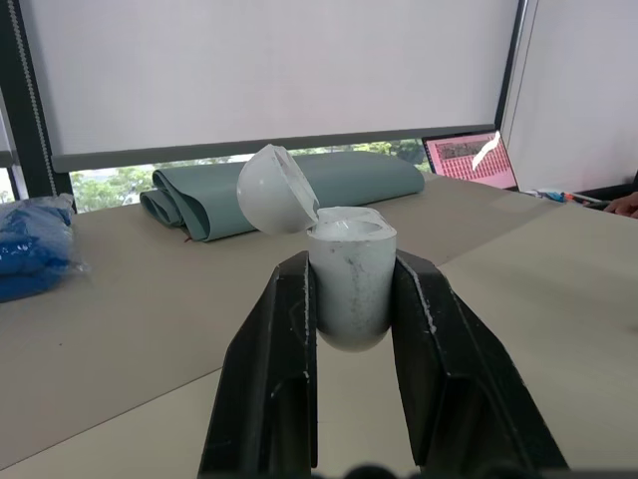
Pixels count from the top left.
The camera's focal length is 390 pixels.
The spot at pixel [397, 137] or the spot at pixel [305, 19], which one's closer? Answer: the spot at pixel [305, 19]
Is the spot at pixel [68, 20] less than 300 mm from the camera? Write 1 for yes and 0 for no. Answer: 0
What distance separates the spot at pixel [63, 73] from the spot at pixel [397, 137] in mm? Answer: around 782 mm
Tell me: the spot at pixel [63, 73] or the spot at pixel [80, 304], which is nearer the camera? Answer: the spot at pixel [80, 304]
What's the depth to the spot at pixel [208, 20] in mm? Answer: around 712 mm
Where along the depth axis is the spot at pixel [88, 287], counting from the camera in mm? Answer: around 335 mm
